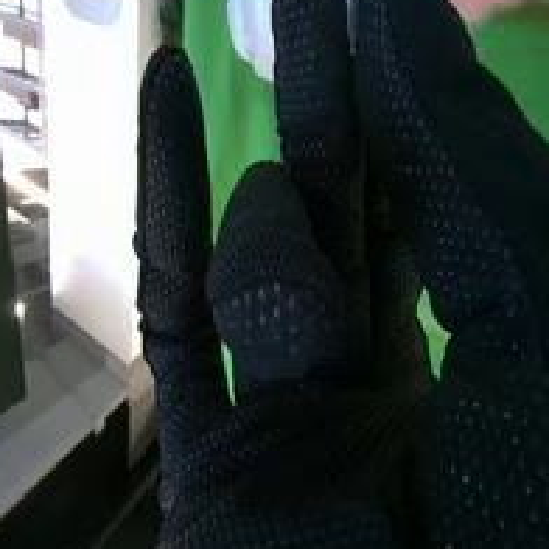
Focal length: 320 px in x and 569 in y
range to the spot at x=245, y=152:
0.777m
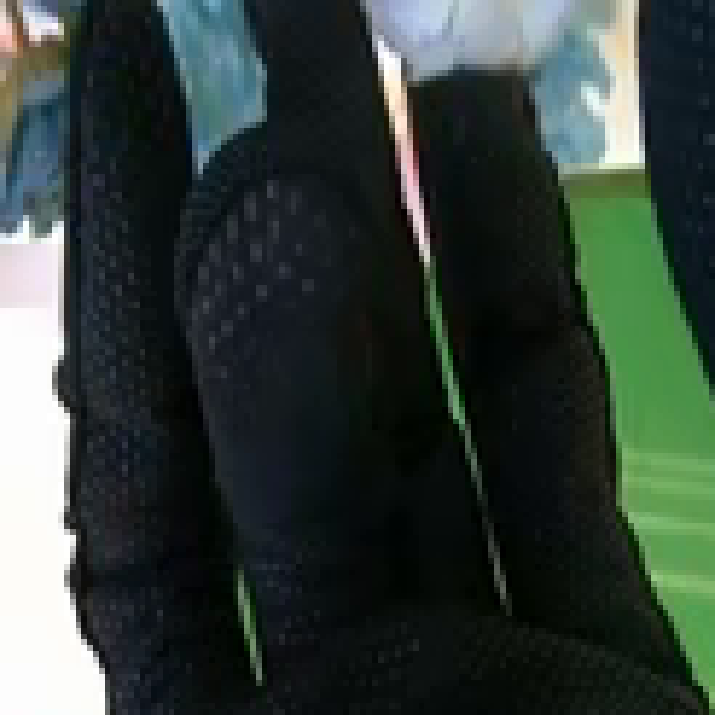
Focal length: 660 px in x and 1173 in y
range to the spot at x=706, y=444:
0.686m
